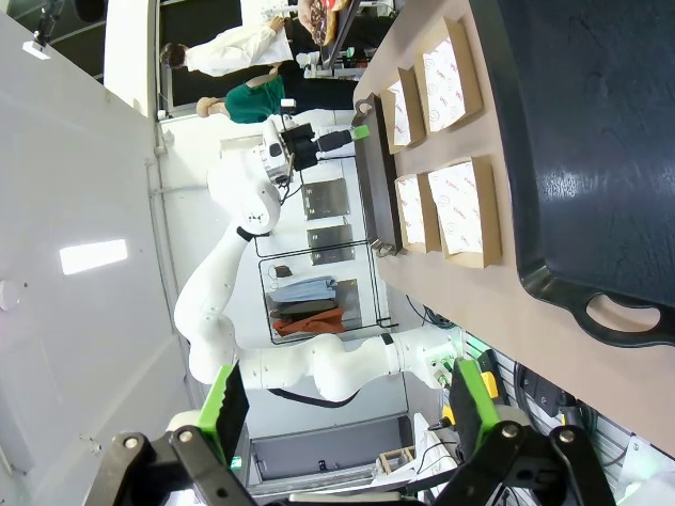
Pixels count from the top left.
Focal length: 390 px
The picture puts the black tray at 595,137 at a depth of 0.3 metres.
Checking the point at 314,264 against the point at 599,408, the farther from the camera turns out to be the point at 314,264.
The point at 110,269 appears at a camera distance of 2.9 metres.
Depth-wise, of the point at 278,18 and the point at 18,208, the nearer is the point at 18,208.
The point at 130,214 appears at a camera distance of 3.4 metres.
The point at 103,426 lies at roughly 2.2 metres from the camera.
